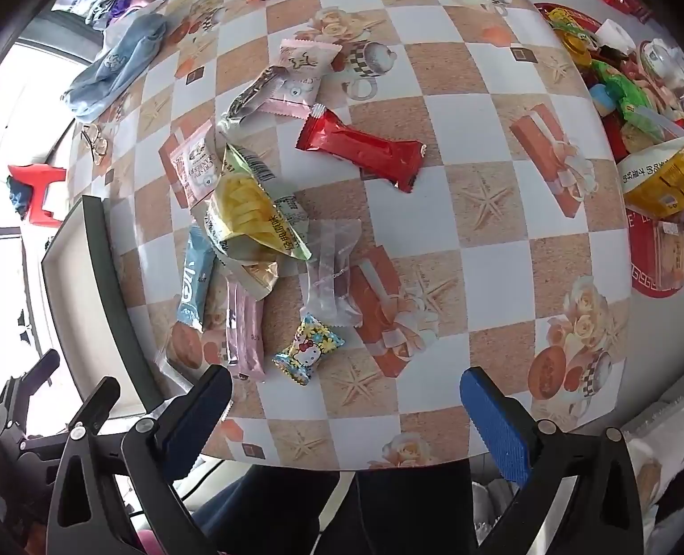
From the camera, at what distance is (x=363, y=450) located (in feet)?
0.760

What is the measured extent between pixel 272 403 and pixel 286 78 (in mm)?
298

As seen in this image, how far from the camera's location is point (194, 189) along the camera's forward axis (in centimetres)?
22.1

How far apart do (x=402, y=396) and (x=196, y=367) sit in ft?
0.701

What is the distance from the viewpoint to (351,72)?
198mm

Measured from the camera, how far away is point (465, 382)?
0.321ft

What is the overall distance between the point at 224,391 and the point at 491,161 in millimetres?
240

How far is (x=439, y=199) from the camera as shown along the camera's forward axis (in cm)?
19.9

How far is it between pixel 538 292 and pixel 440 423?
14.7cm

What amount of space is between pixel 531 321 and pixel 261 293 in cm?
22.9

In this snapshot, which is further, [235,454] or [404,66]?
[235,454]

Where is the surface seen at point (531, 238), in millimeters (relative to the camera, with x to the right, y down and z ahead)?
(157, -34, 188)

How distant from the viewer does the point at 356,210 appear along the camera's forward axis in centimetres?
21.2

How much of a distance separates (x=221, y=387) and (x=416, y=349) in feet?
0.533

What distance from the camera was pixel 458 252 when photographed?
20.1cm

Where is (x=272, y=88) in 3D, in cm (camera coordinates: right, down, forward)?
(-5.7, -15.6, 18.2)

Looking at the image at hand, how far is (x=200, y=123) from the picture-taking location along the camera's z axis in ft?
0.746

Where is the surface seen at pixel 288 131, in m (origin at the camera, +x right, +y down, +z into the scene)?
(-0.047, -0.129, 0.214)

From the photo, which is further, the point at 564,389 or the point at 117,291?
the point at 117,291

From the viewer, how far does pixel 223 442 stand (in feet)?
0.860
